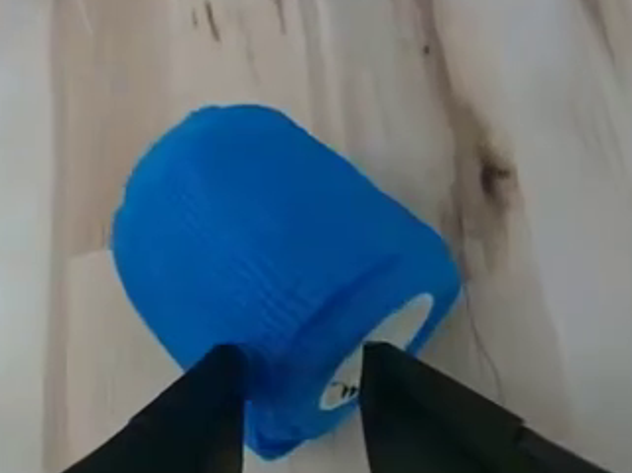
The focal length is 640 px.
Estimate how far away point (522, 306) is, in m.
0.135
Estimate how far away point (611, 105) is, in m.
0.135
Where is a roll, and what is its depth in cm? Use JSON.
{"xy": [280, 265], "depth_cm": 10.8}
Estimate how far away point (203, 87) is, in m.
0.189
